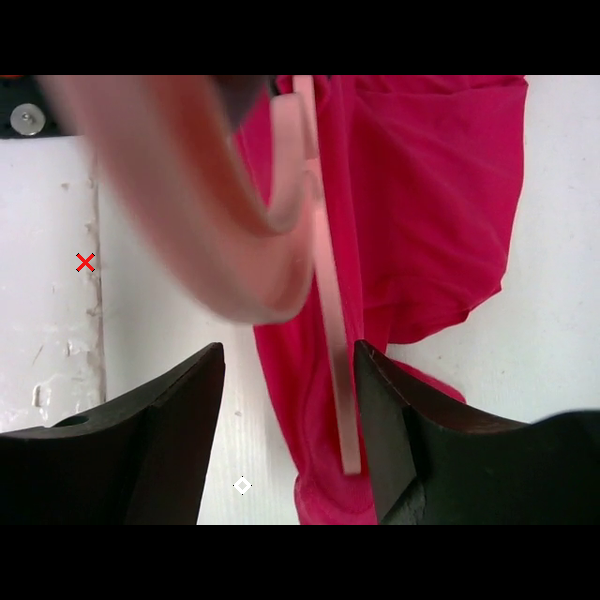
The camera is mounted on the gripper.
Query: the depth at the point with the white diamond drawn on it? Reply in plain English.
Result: I'd estimate 0.33 meters.
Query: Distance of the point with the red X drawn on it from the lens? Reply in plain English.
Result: Somewhere near 0.33 meters.
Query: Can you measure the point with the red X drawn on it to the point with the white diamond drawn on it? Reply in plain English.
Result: Straight line: 0.25 meters.
